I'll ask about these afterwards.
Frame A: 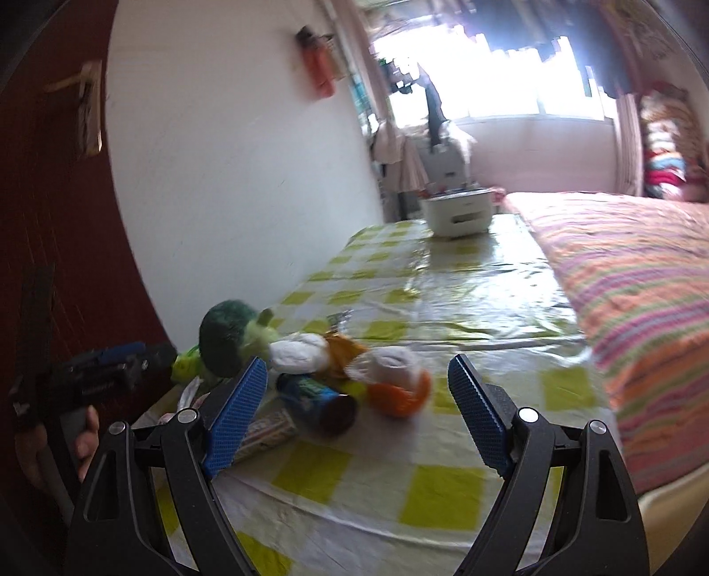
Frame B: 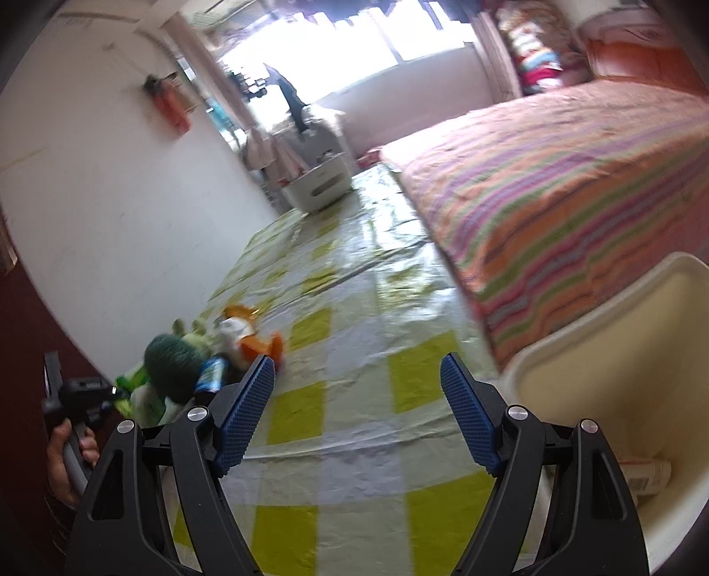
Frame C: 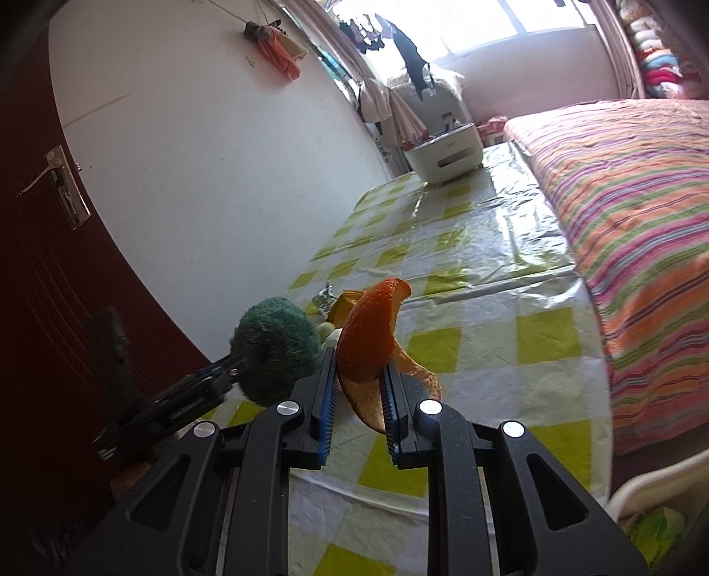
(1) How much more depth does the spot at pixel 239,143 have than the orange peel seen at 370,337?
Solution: 66.3 cm
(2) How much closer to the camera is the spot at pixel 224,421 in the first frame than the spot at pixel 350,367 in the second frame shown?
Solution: 14.6 cm
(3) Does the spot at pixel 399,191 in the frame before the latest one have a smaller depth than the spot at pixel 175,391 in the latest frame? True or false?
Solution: false
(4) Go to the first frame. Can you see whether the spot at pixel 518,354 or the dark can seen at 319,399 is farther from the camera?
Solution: the spot at pixel 518,354
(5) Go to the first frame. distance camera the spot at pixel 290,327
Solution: 44.7 cm
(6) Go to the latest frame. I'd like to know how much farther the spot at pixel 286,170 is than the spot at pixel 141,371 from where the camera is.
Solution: 55.4 cm
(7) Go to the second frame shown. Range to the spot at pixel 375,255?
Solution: 36.3 cm
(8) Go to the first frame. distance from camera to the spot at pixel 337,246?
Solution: 119.5 cm
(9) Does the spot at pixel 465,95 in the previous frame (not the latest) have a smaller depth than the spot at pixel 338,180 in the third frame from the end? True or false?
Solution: false
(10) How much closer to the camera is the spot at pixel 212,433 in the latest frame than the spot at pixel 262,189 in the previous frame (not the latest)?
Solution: 158.6 cm
